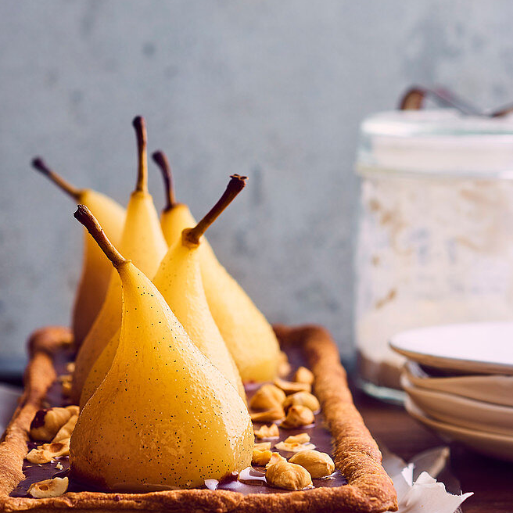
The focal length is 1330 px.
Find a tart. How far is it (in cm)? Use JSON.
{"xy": [195, 511], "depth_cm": 42.3}
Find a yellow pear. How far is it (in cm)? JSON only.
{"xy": [139, 252], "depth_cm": 54.9}
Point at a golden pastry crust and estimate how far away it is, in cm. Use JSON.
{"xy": [202, 501], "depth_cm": 42.3}
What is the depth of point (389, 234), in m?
0.662
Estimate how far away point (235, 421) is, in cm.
45.1
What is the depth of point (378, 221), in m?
0.669
